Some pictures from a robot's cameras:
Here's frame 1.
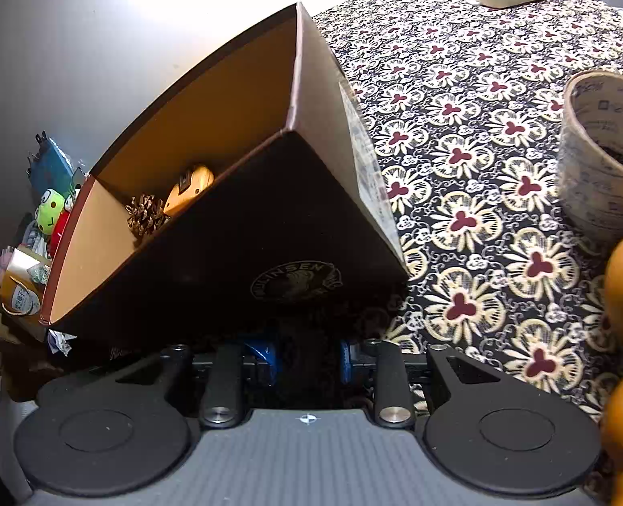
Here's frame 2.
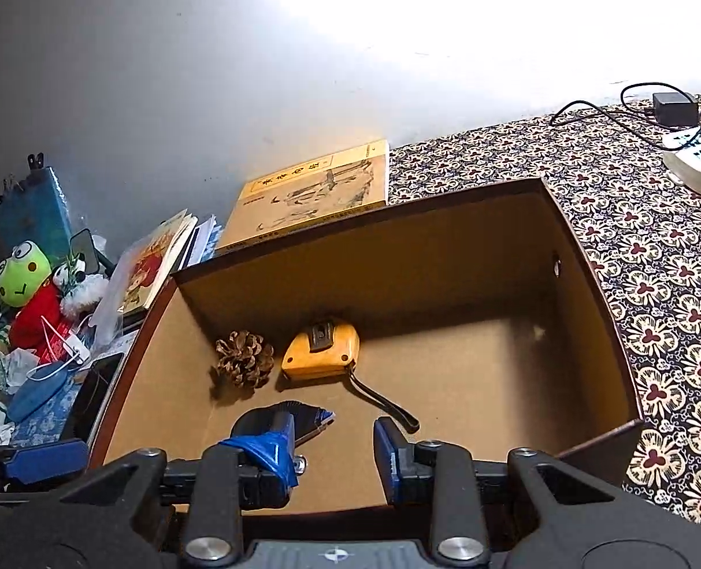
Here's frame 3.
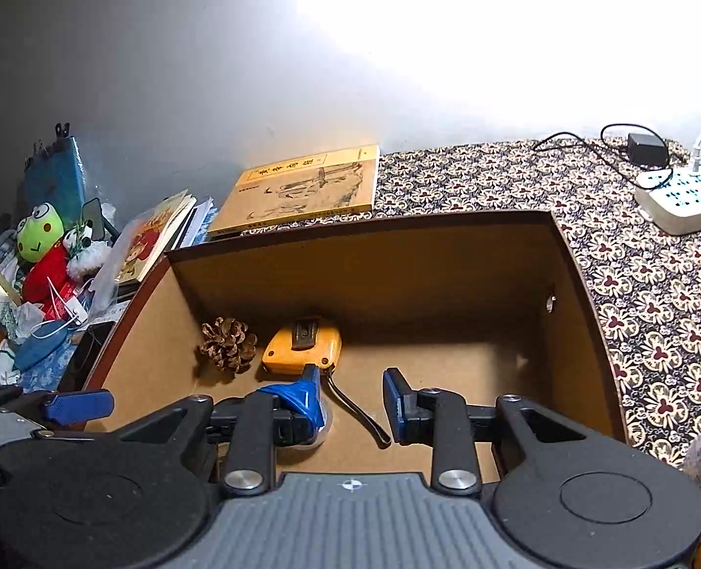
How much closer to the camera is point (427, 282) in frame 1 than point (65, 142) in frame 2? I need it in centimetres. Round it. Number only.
51

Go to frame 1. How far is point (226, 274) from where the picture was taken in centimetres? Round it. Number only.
12

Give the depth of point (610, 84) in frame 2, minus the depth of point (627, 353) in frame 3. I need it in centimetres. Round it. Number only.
28

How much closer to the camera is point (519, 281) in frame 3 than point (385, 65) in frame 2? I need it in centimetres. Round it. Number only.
30

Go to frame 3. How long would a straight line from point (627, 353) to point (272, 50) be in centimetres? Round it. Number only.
59

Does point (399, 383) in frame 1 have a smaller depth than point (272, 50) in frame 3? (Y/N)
Y

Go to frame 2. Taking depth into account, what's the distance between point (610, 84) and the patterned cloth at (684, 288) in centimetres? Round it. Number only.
40

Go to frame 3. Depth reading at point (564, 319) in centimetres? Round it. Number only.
20

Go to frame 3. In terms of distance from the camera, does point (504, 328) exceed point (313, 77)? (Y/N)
N

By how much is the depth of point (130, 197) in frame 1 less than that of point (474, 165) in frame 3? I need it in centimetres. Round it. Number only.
15

